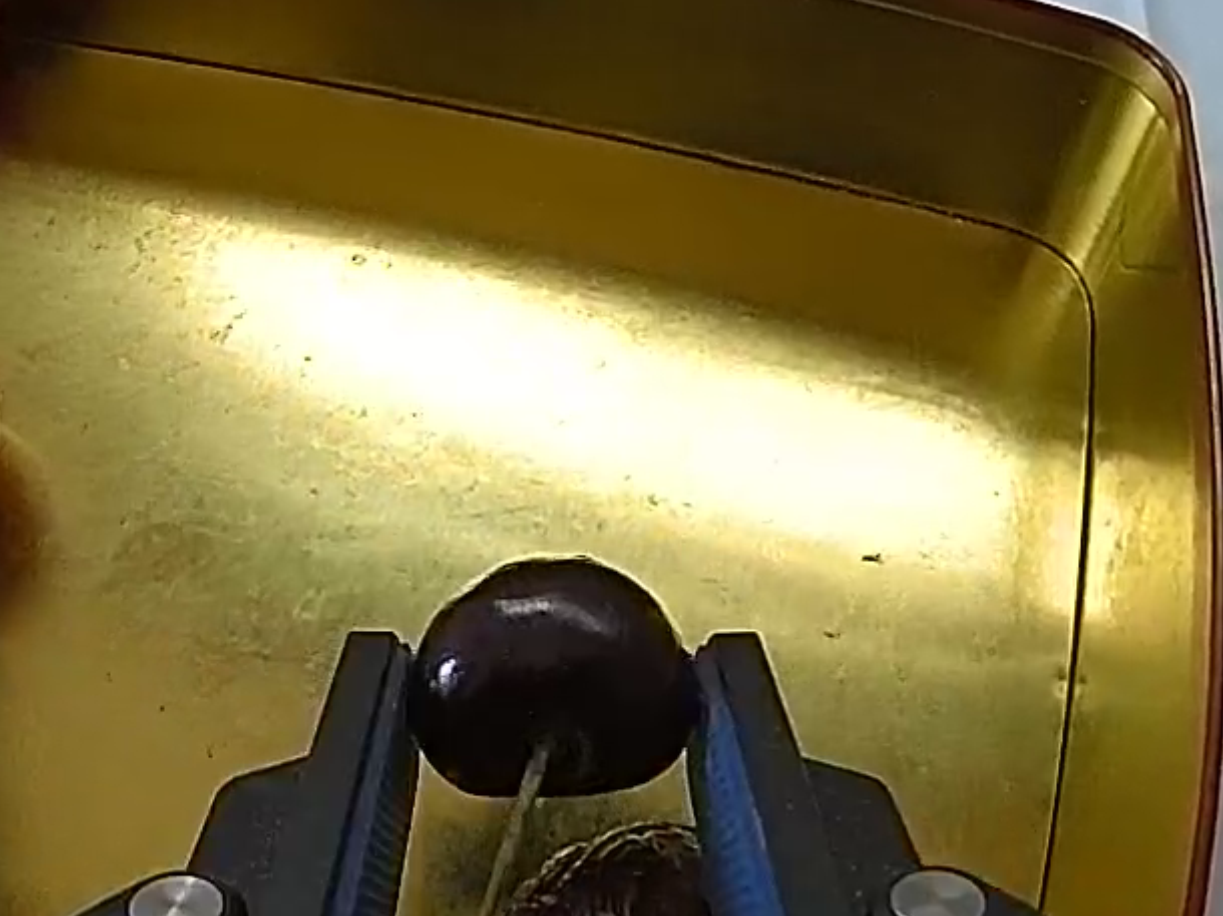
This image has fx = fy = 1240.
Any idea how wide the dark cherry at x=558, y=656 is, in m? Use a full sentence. To fit around the dark cherry at x=558, y=656, the fingers should spread 0.026 meters.
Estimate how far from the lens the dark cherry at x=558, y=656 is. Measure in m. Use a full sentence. From the lens, the dark cherry at x=558, y=656 is about 0.110 meters away.
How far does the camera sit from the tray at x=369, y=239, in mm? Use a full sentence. The range from the camera to the tray at x=369, y=239 is 202 millimeters.
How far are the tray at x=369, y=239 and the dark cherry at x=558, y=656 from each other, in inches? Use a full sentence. The actual distance between the tray at x=369, y=239 and the dark cherry at x=558, y=656 is close to 4.2 inches.
